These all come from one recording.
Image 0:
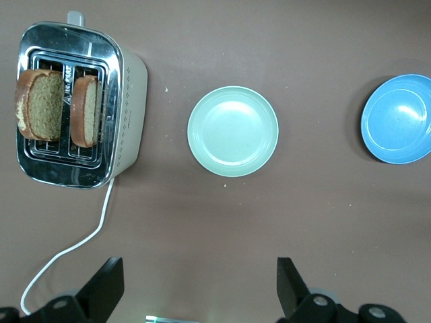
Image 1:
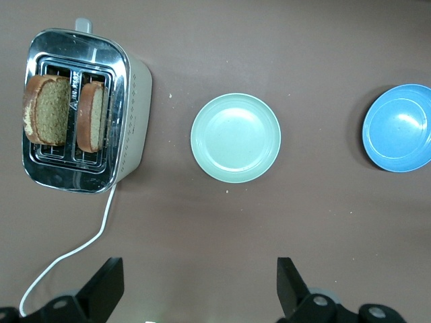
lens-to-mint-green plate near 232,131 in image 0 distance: 587 mm.
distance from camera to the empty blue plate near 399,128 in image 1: 600 mm.
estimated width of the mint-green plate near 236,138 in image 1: 200 mm.
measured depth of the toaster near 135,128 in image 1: 479 mm.
